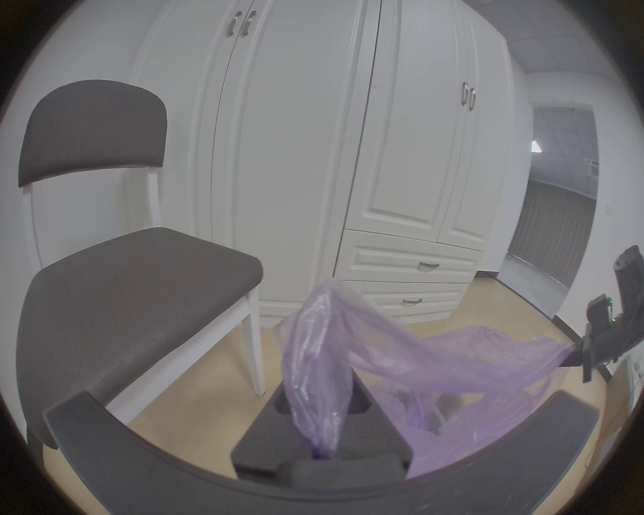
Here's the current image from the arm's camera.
the depth at point (451, 189) (cm)?
52.7 cm

distance from point (223, 343) to point (290, 259) (cm)?
41.7 cm

Can you tell how far point (237, 171) is from the camera (cm)?
41.2 cm

Work out which of point (202, 276) and point (328, 181) is closer to the camera.
point (202, 276)

Tell me the distance from the camera to point (170, 198). Measure in cm.
40.0 cm

What depth does the camera see point (290, 259) at (cm)?
54.7 cm

